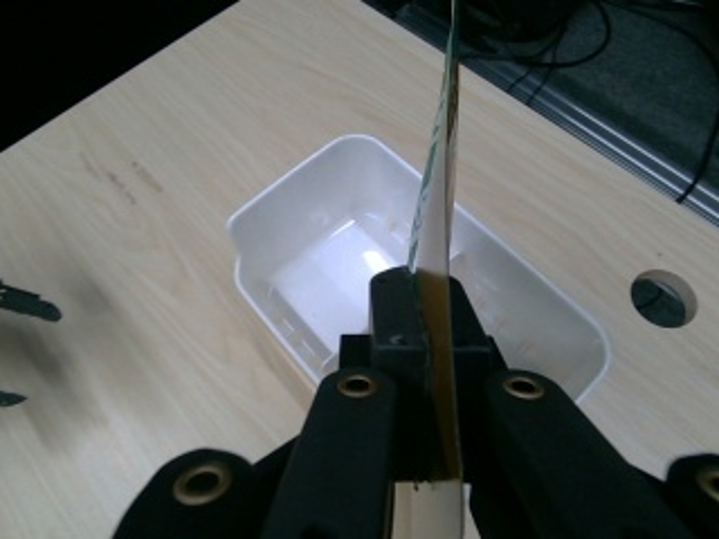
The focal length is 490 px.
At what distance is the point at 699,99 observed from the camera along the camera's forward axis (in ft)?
4.182

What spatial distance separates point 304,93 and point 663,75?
1.260 meters

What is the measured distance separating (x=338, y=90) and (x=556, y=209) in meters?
0.245

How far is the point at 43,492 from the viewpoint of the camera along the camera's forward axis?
35.4 centimetres

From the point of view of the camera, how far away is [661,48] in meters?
1.363

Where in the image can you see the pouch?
[437,169]

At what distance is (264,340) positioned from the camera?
1.278ft

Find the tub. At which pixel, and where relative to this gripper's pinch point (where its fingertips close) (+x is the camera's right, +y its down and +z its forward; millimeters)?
[257,225], offset (-83, -38, 240)

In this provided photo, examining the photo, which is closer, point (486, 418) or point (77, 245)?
point (486, 418)

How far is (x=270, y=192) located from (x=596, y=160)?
0.972 ft

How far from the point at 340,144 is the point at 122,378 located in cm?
25.0

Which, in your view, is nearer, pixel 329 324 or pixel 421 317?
pixel 421 317

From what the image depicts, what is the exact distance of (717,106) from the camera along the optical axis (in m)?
1.260

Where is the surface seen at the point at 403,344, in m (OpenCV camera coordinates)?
(0.007, 0.012, 0.080)

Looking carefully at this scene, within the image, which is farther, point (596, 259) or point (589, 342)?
point (596, 259)

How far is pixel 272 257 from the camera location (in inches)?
15.34

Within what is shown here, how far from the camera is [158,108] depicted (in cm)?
50.8

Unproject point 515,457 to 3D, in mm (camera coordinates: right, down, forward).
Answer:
(19, 23, 59)

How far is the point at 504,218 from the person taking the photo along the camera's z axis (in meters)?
0.420
